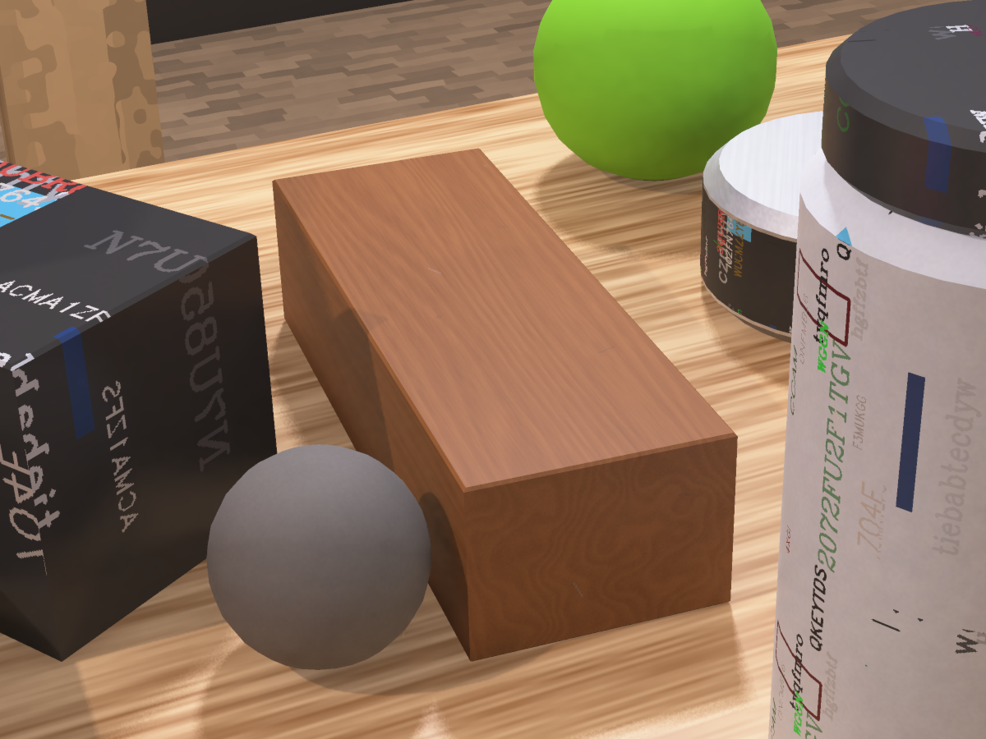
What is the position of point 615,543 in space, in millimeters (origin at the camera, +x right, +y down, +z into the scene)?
(24, 34, 365)

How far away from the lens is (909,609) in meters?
0.280

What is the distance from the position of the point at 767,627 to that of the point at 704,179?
0.154 meters

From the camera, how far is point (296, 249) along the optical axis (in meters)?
0.462

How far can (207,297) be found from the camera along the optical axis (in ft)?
1.237

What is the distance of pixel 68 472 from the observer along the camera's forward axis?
0.357 metres

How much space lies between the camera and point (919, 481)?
26.9 cm

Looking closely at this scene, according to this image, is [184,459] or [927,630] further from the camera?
[184,459]

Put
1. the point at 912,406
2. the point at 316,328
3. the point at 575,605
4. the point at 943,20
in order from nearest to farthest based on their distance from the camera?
the point at 912,406, the point at 943,20, the point at 575,605, the point at 316,328

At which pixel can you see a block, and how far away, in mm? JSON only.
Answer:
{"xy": [506, 402], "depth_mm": 375}

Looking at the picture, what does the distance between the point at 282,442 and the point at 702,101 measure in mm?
168

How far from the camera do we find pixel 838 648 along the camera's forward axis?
0.963 feet

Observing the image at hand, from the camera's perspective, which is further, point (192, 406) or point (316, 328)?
point (316, 328)

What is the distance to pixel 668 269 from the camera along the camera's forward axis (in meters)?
0.516

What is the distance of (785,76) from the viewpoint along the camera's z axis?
0.644 m

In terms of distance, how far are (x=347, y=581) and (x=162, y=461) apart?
0.190ft

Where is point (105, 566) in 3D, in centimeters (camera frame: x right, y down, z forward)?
(-7.6, 3.9, 37.3)

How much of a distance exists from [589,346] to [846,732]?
119 mm
